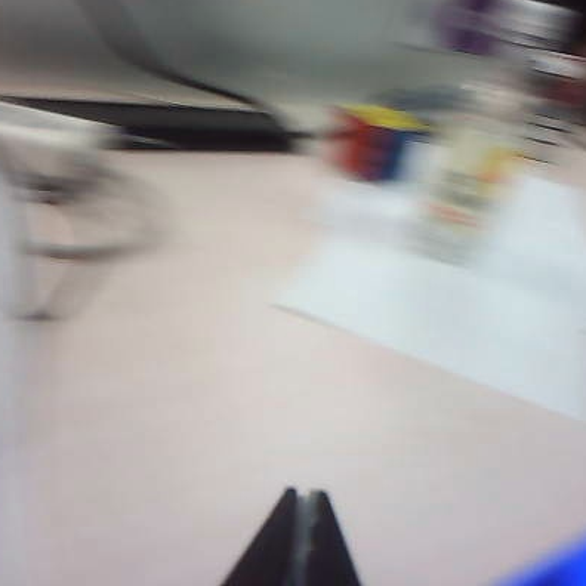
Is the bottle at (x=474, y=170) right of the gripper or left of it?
Right.
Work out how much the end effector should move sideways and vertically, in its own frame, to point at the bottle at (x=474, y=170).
0.083 metres right, 0.122 metres down.
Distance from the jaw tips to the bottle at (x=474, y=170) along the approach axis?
Around 0.396 metres.
